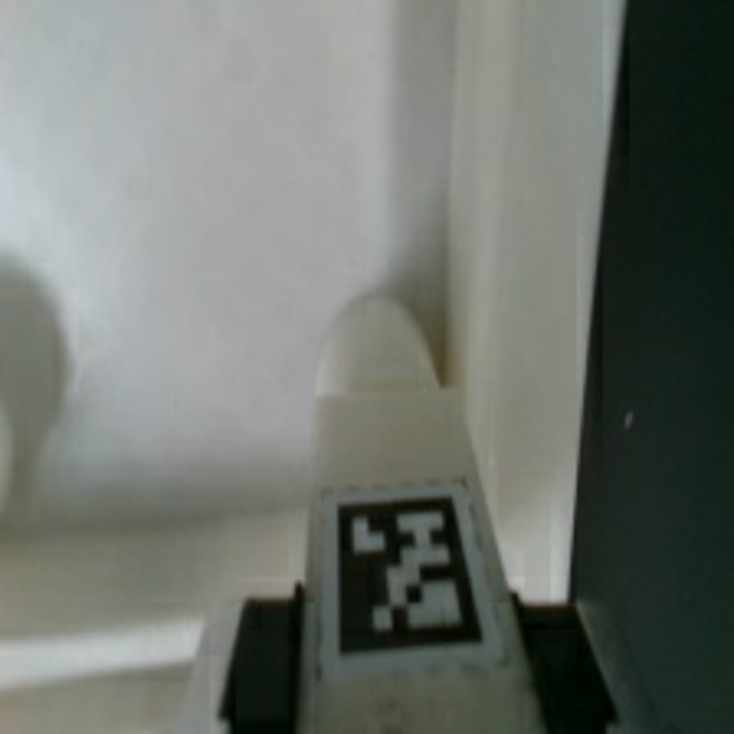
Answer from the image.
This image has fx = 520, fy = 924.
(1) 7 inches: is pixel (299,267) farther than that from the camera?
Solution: No.
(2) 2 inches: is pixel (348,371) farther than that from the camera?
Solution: Yes.
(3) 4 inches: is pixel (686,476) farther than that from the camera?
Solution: Yes.
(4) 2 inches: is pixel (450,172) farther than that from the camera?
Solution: Yes.
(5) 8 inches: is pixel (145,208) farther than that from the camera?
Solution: No.
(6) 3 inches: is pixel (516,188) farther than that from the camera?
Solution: Yes.
